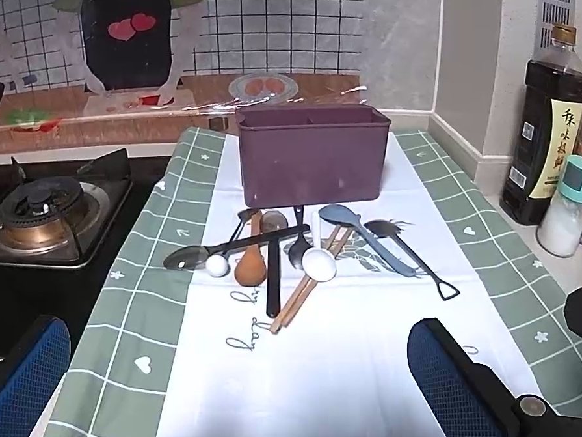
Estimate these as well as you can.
narrower than 10 centimeters, the purple utensil box? Reply YES or NO. -> NO
The wooden spoon at column 251, row 269 is how far from the camera? -> Around 39.0 centimeters
